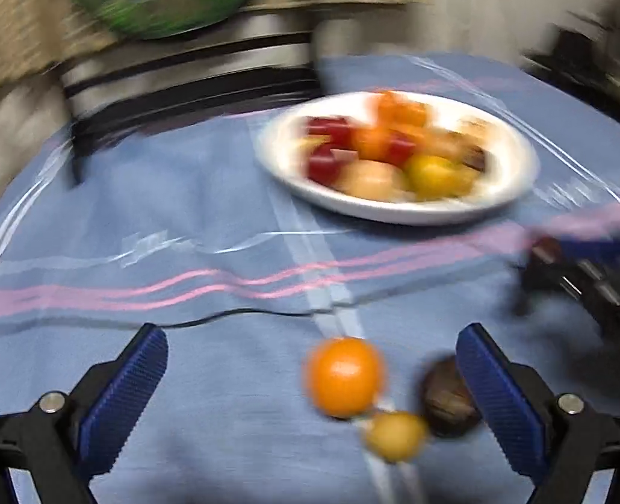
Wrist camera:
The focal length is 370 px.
Would you say the surface at (248, 356) lies more than 4 inches from where the camera is? (Y/N) Y
Estimate the distance from the camera to the brown fruit near (445, 402). Give it in inches. Write numbers in words. (Use NOT_FOUND if it's out of view.) six inches
The surface at (46, 183) vs the surface at (51, 364): how much deeper into the scene is the first? Give it in inches. Write numbers in words. seven inches
